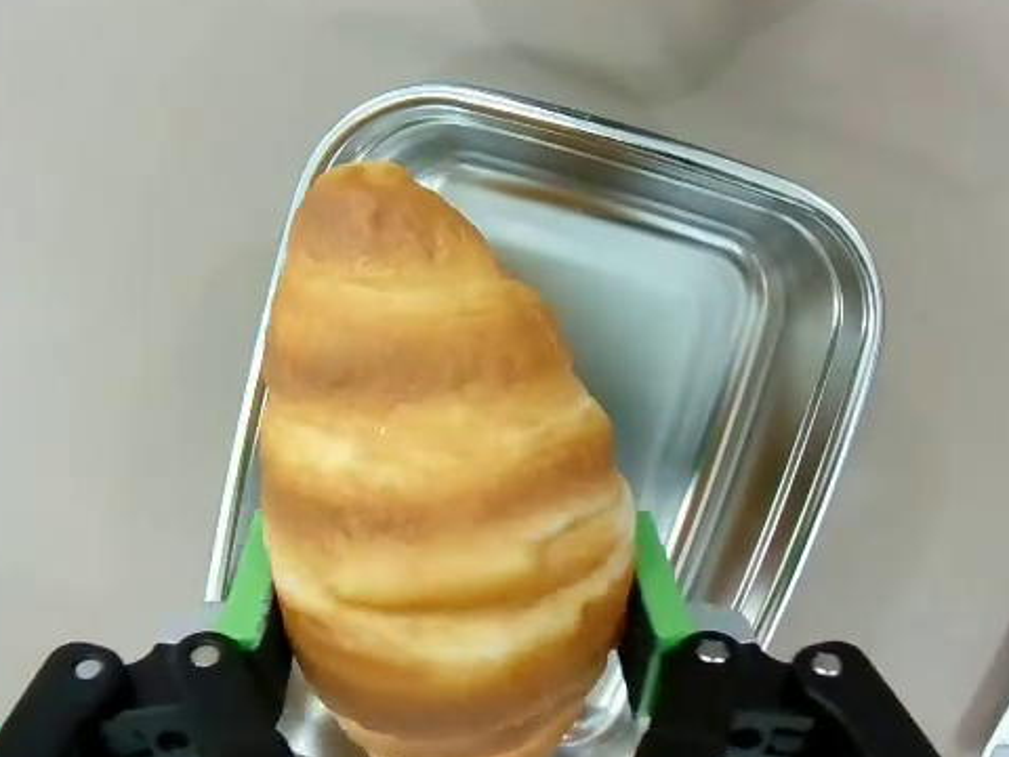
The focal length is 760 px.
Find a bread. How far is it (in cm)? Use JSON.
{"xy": [446, 501], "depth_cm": 9.8}
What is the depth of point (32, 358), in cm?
23.1
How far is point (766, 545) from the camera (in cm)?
16.6
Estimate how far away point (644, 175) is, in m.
0.170
